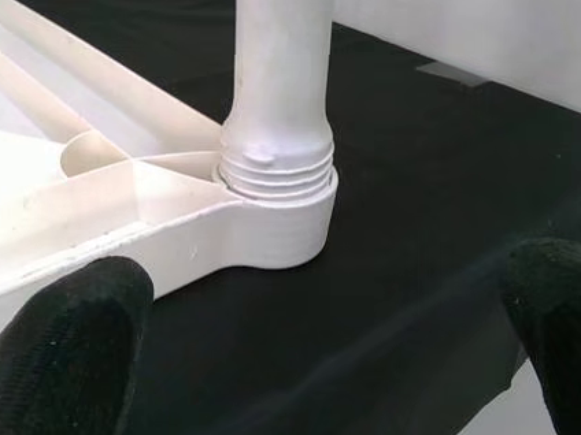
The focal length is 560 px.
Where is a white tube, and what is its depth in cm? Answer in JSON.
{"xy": [276, 132], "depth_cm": 24.3}
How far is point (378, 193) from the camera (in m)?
0.34
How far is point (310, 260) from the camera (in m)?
0.27
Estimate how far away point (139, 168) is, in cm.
24.0
